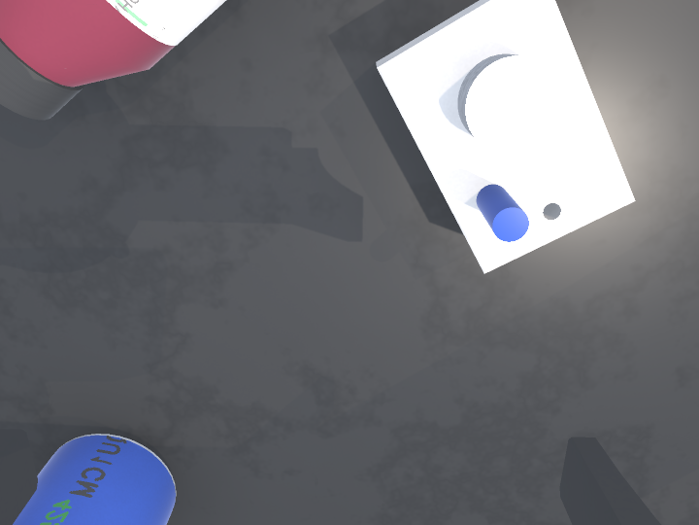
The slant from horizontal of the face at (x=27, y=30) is 27°.
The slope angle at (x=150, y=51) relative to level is 73°.
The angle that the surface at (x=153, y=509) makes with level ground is 90°.
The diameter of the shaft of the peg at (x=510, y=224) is 0.8 centimetres.
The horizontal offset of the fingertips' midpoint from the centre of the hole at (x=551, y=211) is 6.8 centimetres.
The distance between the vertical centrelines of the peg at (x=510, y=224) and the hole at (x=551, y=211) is 1.7 centimetres.
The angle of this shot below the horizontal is 68°.
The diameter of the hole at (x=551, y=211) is 0.5 centimetres.
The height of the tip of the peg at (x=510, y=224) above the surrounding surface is 2.2 centimetres.
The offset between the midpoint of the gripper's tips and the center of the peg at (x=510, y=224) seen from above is 5.5 centimetres.
